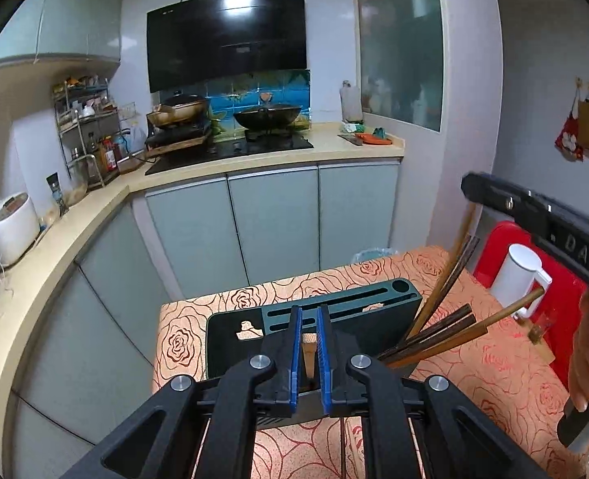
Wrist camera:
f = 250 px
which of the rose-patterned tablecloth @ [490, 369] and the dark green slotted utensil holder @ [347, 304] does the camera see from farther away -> The rose-patterned tablecloth
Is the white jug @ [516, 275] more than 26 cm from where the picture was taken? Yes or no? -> Yes
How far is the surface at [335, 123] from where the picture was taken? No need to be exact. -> Around 141 cm
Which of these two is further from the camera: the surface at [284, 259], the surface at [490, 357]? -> The surface at [284, 259]
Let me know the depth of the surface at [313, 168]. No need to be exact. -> Around 98 cm
